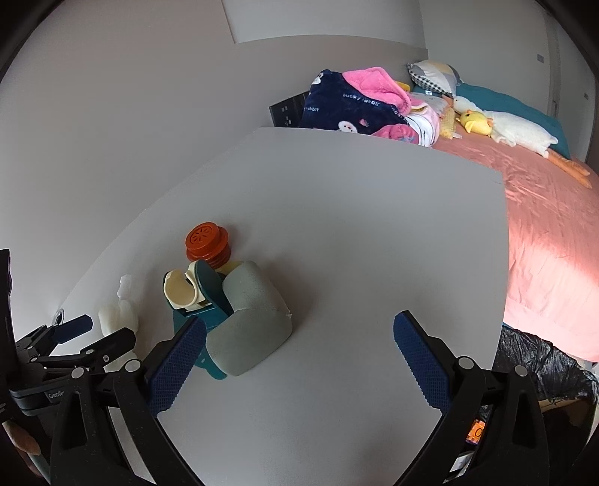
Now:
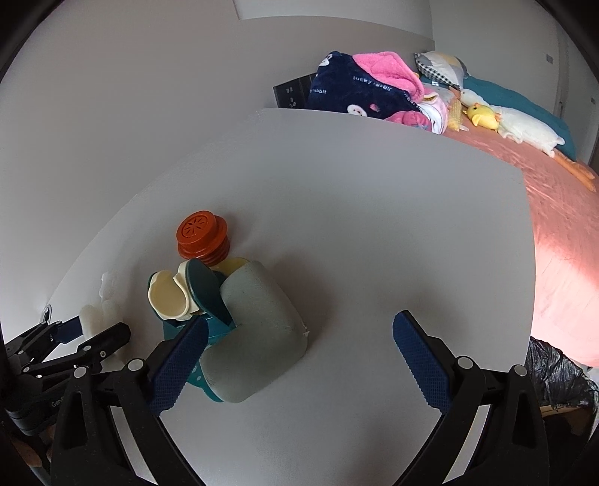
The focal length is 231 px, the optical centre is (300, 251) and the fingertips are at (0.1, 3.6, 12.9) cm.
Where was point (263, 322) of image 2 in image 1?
[255, 306]
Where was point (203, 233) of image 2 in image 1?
[208, 241]
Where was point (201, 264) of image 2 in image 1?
[207, 265]
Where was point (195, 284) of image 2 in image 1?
[202, 279]
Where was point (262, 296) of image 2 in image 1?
[255, 287]
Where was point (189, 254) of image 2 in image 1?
[196, 258]
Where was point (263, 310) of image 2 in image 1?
[255, 297]
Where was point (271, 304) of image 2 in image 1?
[261, 293]
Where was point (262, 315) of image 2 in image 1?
[254, 301]
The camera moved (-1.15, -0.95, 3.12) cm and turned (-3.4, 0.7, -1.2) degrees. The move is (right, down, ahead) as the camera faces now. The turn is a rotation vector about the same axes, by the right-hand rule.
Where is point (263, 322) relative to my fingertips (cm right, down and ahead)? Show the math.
Same point in image 1: (255, 306)
Lens distortion: small
Without the rotation = (255, 306) rotated by (3.4, -0.7, 1.2) degrees = (252, 291)
Parallax in y = 291 - 322 = -31 px
Pixels from centre = 291 - 251 = 40 px
Depth = (focal length * move down - pixels from centre * move ahead) / parallax = (231 * (-0.95) - 40 * 3.12) / (-31) = (-219.45 - 124.8) / (-31) = -344.25 / (-31) = 11.1 cm
Right of the camera = (x - centre x) * depth / focal length = (263 - 300) * 11.1 / 231 = -1.8 cm
Down from the camera = (y - centre y) * depth / focal length = (322 - 251) * 11.1 / 231 = 3.4 cm
Offset = (right, down, depth) - fingertips = (-1.8, 3.4, 11.1) - (0.1, 3.6, 12.9) = (-1.9, -0.2, -1.8) cm
If I closed now, would that point be between the fingertips? yes
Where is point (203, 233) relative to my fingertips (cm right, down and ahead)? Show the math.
Same point in image 1: (208, 241)
Lens distortion: small
Without the rotation = (208, 241) rotated by (3.4, -0.7, 1.2) degrees = (205, 225)
Parallax in y = 225 - 233 = -8 px, too small to triangulate
Estimated depth: about 15.4 cm
Right of the camera: about -6.9 cm
Down from the camera: about -1.3 cm
Offset = (right, down, depth) - fingertips = (-6.9, -1.3, 15.4) - (0.1, 3.6, 12.9) = (-7.0, -4.9, 2.5) cm
If I closed now, would that point be between the fingertips? no
